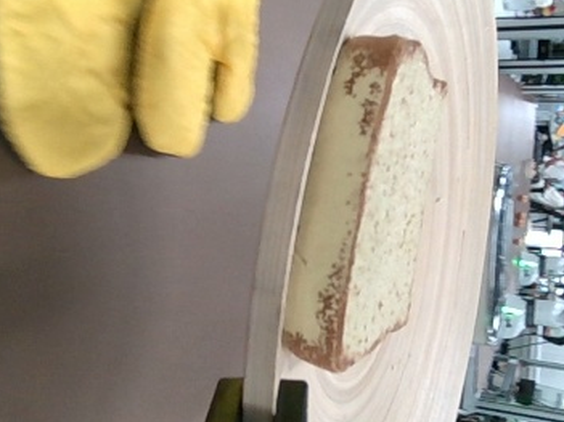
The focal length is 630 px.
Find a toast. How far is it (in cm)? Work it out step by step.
Pixel: (375, 215)
Edge pixels: (332, 371), (398, 38)
Size in pixels = √((398 − 332)² + (371 − 38)²) = 339 px
Physical size ≈ 9.8 cm
Depth = focal length × physical size / size in pixels = 630 × 9.8 / 339 = 18.2 cm
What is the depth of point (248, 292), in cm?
55.3
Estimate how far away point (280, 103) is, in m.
0.59
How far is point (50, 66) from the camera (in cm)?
31.1
